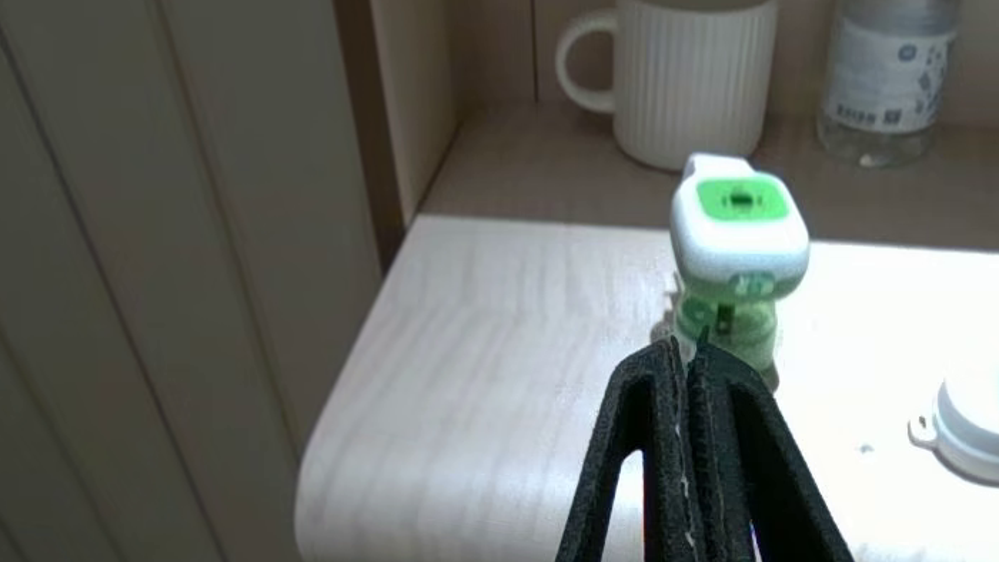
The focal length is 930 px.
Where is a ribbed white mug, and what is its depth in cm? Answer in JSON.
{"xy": [692, 17], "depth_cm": 47.5}
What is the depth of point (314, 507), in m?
0.363
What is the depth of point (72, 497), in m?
0.929
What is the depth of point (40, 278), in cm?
72.7
